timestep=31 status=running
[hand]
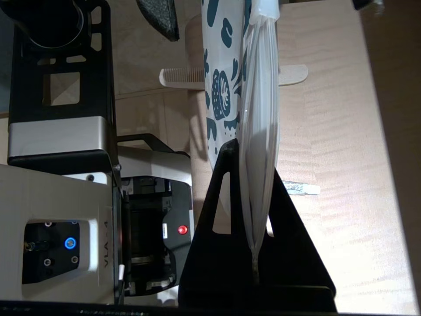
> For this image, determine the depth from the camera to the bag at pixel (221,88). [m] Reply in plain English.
It's 0.13 meters away.
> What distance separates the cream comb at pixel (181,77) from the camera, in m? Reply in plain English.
Around 0.32 meters.
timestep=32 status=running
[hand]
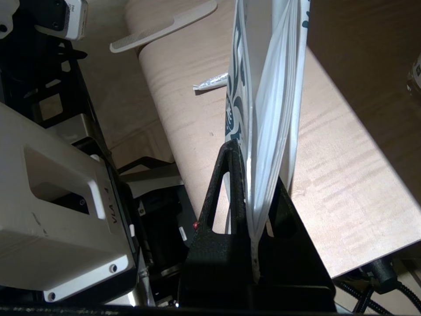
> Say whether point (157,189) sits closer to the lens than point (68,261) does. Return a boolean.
false
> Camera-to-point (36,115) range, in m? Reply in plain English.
0.54 meters.
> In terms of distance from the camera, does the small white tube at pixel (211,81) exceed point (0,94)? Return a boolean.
false
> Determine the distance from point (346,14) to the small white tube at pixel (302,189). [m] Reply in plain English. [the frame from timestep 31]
I'd say 0.22 meters.
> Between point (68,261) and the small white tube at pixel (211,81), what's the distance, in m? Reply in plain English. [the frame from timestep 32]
approx 0.28 meters
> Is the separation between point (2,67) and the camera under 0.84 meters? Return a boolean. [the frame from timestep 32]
true
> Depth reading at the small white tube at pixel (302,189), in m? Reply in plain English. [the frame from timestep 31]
Close to 0.28 meters.
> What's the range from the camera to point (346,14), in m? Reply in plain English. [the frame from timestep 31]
The camera is 0.33 meters from point (346,14).
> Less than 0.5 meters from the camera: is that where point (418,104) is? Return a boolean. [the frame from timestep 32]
true
